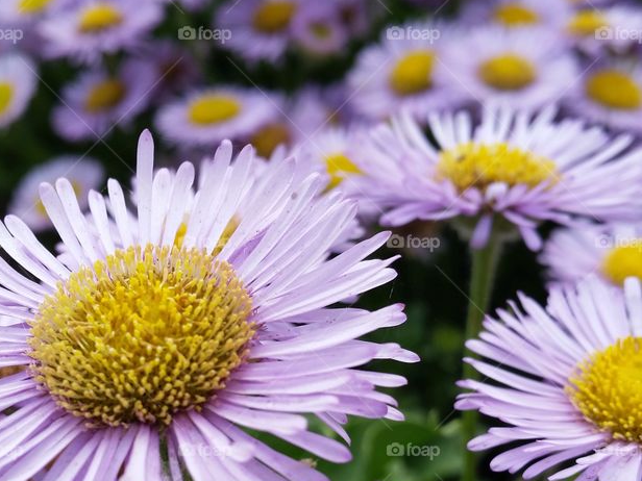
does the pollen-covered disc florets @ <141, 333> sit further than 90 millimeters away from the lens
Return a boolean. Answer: true
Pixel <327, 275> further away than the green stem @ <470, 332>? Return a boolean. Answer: false
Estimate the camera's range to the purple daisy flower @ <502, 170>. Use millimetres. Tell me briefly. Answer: About 228 millimeters.
